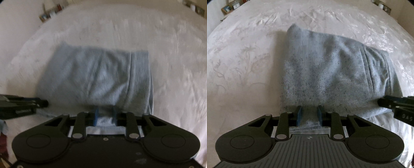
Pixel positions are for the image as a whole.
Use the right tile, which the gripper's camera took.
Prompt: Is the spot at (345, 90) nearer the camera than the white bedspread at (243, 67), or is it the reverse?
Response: spot at (345, 90)

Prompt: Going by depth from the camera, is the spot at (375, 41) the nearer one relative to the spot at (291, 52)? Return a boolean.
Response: false

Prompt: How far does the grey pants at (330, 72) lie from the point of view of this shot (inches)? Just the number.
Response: 6.8

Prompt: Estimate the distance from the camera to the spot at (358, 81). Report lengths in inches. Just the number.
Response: 6.7

